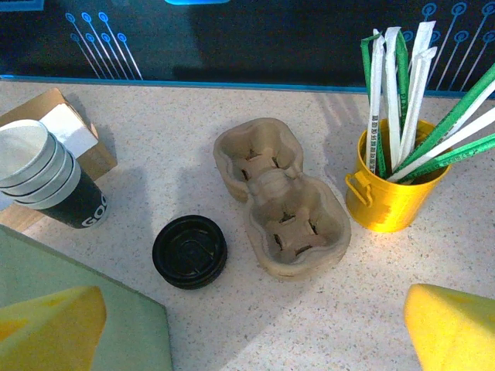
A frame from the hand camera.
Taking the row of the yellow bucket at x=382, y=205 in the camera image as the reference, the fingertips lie below it.
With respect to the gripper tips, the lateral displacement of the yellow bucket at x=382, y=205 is 14.5 centimeters right.
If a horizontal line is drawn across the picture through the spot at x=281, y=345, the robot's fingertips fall above it.
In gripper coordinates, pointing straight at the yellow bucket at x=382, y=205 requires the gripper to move down.
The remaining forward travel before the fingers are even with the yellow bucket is 22.3 centimeters.
